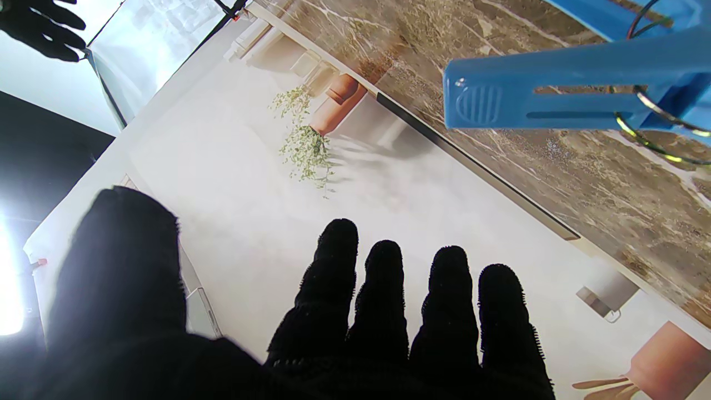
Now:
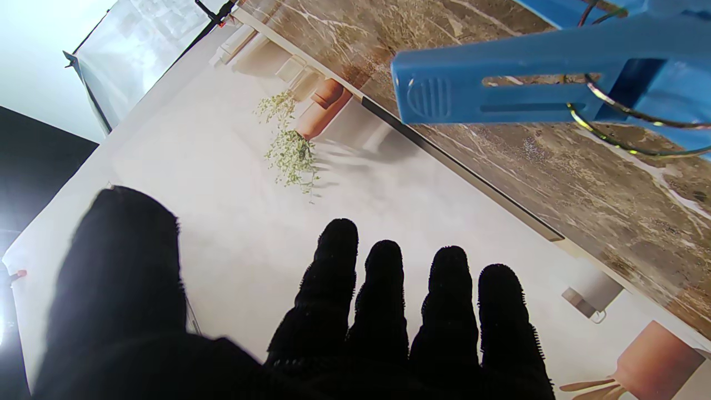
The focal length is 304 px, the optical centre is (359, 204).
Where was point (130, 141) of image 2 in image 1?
[146, 135]
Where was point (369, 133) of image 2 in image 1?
[384, 129]
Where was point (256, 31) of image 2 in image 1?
[271, 25]
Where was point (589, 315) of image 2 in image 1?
[603, 315]
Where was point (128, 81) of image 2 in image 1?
[141, 74]
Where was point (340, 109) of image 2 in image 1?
[355, 105]
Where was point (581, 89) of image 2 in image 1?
[630, 99]
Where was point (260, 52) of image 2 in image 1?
[275, 47]
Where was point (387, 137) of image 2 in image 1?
[402, 133]
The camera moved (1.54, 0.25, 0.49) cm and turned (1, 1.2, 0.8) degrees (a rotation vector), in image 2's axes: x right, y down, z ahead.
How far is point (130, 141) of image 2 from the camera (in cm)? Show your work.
Match in image 1: (146, 135)
Lens distortion: small
Without the rotation = (146, 135) rotated by (-1, -1.2, -0.8) degrees = (136, 143)
Disparity in x = 136 - 130 = 6 px, too small to triangulate
Depth by eye ≈ 99.4 cm
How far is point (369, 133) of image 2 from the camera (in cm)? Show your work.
Match in image 1: (384, 129)
Lens distortion: small
Without the rotation = (384, 129) rotated by (-1, -1.2, -0.8) degrees = (377, 134)
Disparity in x = 377 - 369 = 8 px, too small to triangulate
Depth by eye ≈ 68.5 cm
